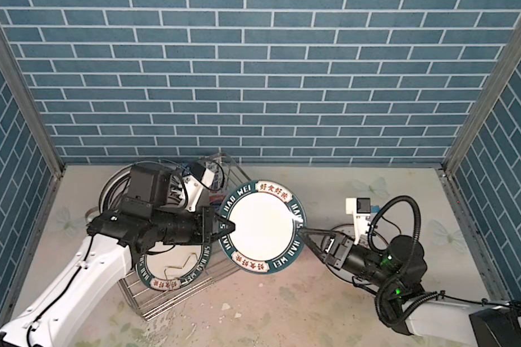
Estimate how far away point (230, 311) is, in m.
0.94
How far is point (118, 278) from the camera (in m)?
0.56
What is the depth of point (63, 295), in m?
0.48
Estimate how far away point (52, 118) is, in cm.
113.3
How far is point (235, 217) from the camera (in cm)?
78.5
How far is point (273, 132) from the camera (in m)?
1.18
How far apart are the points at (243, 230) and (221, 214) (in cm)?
5.9
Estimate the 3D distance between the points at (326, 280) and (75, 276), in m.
0.65
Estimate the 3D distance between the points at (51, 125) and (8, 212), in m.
0.28
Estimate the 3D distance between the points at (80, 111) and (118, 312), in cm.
55.4
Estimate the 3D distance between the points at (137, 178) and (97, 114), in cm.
59.5
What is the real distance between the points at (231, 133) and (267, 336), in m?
0.57
